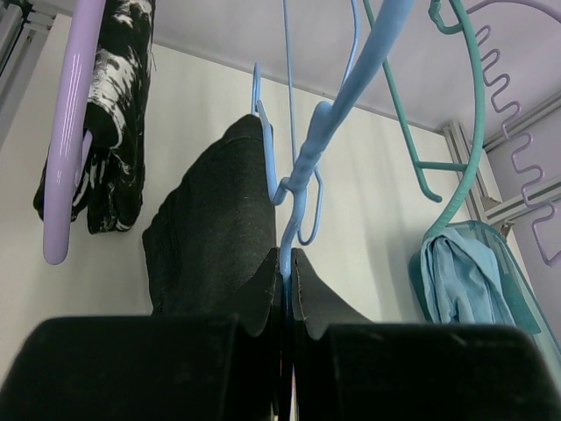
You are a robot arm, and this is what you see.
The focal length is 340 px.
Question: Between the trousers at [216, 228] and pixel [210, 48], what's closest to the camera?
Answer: the trousers at [216, 228]

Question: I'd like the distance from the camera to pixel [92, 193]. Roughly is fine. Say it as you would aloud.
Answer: thirty-seven centimetres

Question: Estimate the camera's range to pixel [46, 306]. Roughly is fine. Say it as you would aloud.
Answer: forty-two centimetres

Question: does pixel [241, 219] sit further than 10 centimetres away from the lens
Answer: yep

